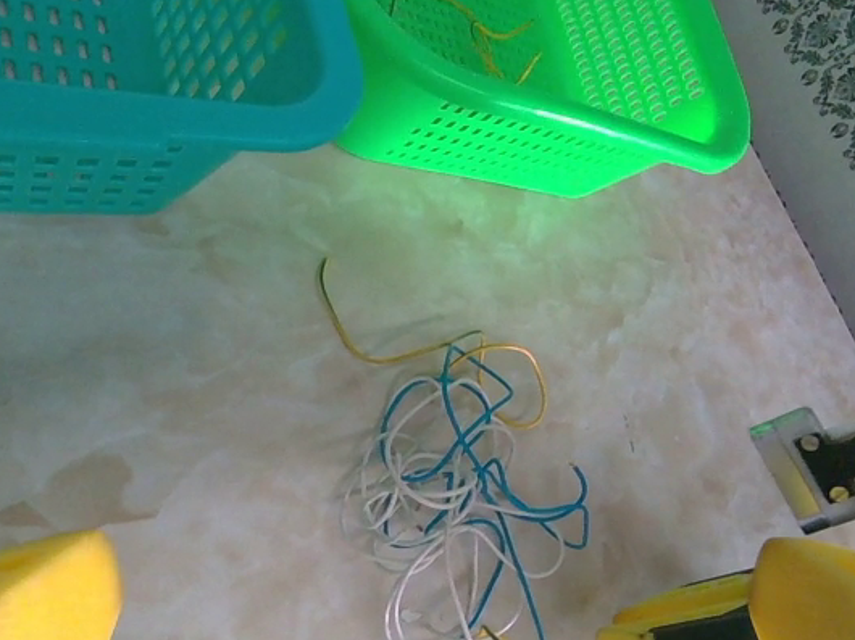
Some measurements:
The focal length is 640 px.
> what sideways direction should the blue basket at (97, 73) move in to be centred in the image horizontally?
right
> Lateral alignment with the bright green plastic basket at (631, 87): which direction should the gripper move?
right
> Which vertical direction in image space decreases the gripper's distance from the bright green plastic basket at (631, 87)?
up
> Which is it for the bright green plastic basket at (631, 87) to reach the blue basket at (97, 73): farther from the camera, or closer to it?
closer
